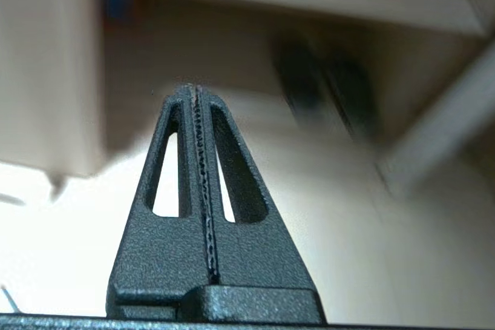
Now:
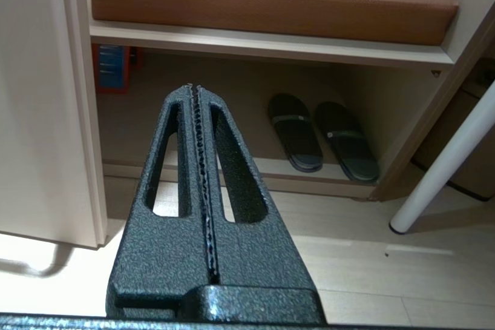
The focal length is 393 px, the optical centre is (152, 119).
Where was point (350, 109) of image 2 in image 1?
[357, 56]
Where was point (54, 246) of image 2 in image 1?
[48, 175]
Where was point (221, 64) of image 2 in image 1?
[228, 0]
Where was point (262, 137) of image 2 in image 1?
[264, 81]
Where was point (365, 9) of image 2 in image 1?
out of view
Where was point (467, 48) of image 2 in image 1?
out of view
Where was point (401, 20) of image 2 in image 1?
out of view
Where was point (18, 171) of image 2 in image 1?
[15, 108]
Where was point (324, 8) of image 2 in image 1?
out of view
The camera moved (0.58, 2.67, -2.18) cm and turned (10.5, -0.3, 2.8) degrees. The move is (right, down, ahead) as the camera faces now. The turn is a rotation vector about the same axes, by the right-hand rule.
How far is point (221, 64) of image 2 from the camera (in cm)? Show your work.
Match in image 1: (228, 0)
Lens distortion: small
With the camera's turn undone = (228, 0) rotated by (-10.5, 0.3, -2.8) degrees = (223, 72)
Disparity in y = 72 - 64 = 8 px, too small to triangulate
Depth by eye ≈ 126.4 cm
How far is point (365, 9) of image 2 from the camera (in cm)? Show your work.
Match in image 1: out of view, so can't triangulate
Depth by eye ≈ 70.8 cm
